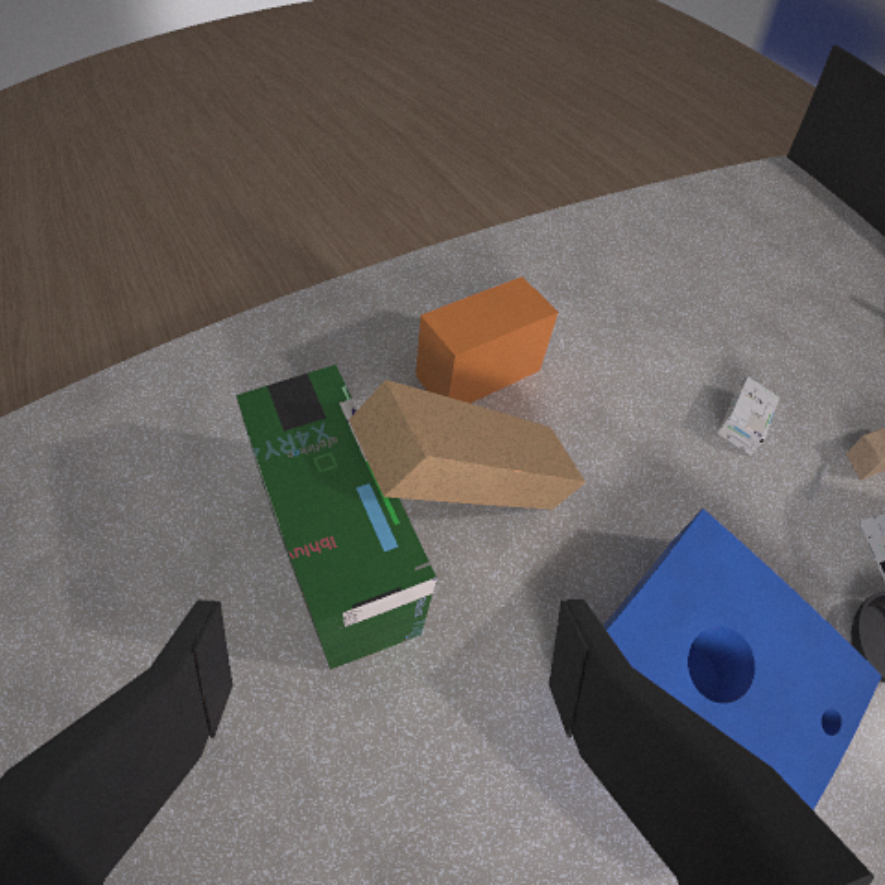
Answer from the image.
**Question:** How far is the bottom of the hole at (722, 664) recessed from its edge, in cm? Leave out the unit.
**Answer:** 4.3

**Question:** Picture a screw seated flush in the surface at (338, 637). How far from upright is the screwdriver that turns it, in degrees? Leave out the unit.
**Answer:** 90

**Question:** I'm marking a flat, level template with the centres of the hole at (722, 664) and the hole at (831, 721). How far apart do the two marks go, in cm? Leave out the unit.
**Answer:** 8.3

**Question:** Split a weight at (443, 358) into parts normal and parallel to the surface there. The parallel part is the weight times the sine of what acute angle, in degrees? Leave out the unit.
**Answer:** 89

